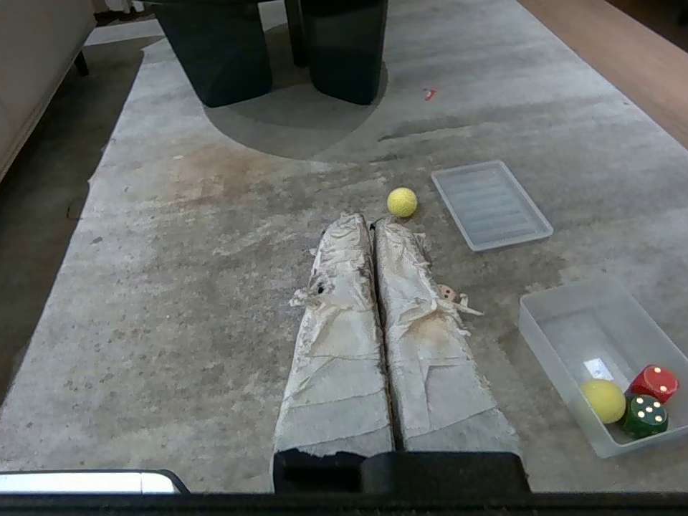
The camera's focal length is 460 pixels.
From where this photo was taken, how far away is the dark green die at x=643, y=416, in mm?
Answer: 659
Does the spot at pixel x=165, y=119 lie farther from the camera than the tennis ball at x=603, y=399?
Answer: yes
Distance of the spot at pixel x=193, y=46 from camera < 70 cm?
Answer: no
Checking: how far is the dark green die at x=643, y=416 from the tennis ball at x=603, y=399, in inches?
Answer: 2.1
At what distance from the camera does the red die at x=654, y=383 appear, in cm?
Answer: 69.2
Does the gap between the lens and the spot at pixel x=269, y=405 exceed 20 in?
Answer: yes
